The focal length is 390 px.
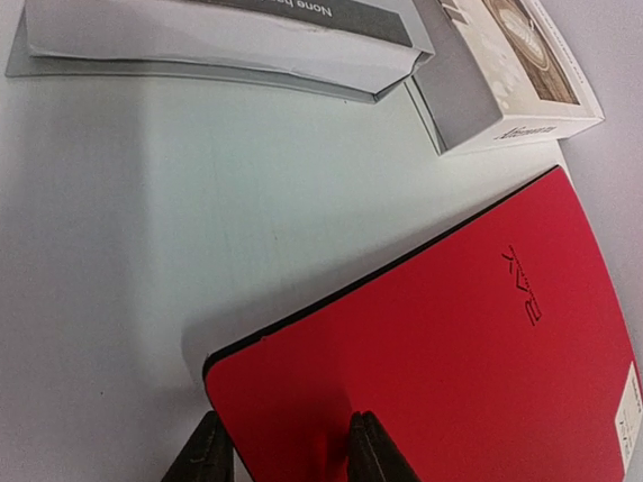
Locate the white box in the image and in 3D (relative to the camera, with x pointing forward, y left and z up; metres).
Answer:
[509,53], at (0.184, -0.108, 0.105)

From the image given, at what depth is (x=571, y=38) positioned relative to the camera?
28.6 cm

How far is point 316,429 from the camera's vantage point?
10.3cm

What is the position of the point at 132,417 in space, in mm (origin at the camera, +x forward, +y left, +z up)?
(90, 51, -49)

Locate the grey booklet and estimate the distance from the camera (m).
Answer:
[218, 8], 0.096 m

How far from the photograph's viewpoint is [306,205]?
13.7cm

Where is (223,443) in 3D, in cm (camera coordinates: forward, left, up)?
(8.5, 2.4, -5.0)

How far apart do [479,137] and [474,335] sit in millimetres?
93

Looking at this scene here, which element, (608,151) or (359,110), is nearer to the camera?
(359,110)

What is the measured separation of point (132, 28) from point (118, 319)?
0.09 metres

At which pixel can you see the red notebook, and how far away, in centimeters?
[453,345], 14.1 centimeters

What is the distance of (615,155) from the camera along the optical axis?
0.27m

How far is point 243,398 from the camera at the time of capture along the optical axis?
98 mm

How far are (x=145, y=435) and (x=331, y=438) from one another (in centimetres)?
5.3

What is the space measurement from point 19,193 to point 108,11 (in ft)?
0.19

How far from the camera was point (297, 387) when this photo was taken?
10.6 cm

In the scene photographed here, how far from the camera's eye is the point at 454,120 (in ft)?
0.58

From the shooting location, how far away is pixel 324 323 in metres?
0.12

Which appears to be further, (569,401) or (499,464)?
(569,401)

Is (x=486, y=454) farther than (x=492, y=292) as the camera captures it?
No
